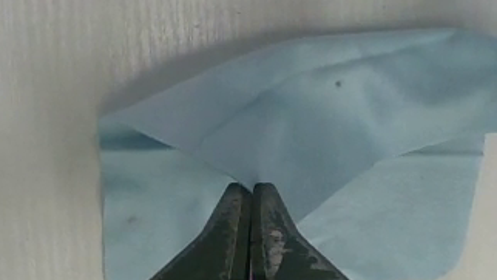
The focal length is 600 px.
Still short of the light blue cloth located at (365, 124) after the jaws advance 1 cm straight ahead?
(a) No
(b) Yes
(b)
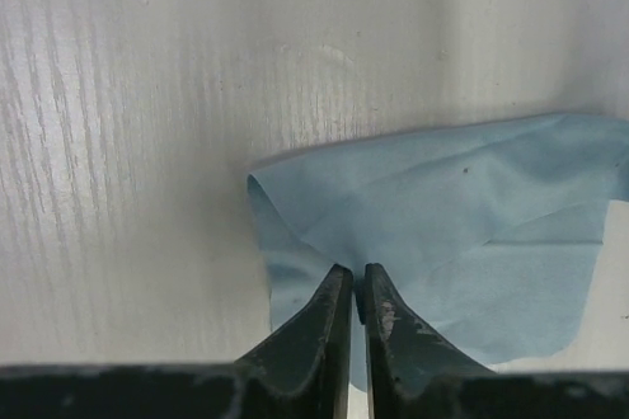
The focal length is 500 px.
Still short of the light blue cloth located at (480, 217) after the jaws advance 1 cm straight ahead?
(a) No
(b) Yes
(b)
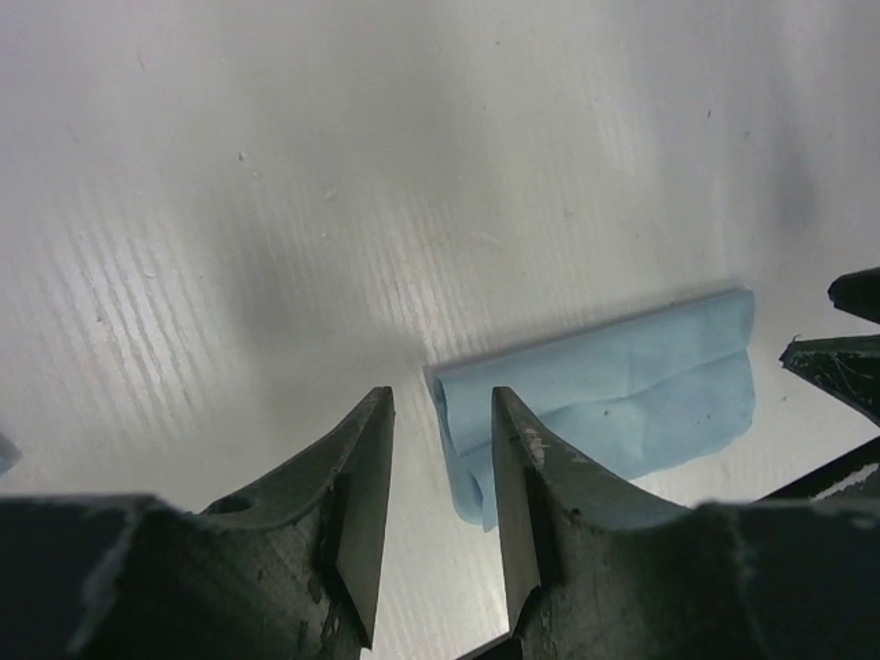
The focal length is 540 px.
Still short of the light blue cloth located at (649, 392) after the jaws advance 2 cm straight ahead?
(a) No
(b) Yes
(b)
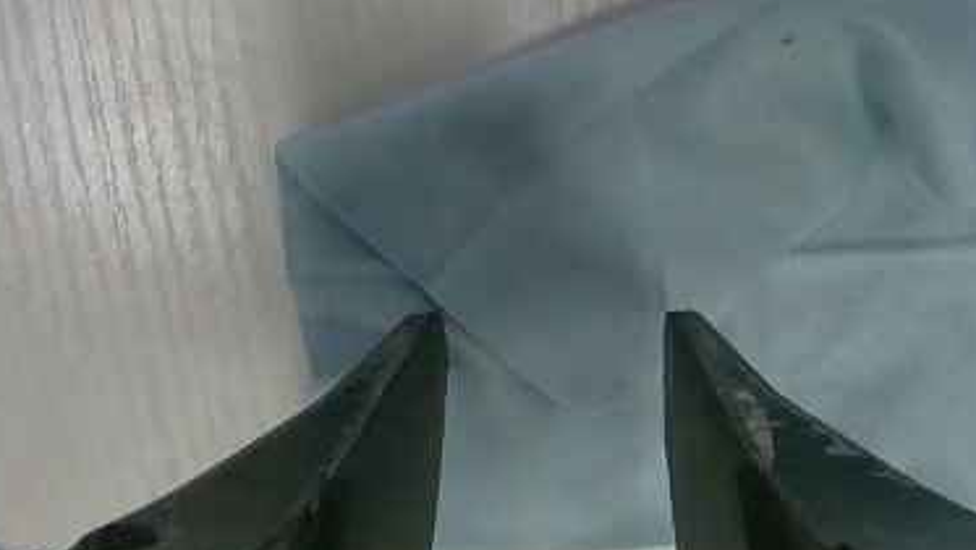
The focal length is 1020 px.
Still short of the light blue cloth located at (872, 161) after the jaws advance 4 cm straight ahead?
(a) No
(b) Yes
(a)
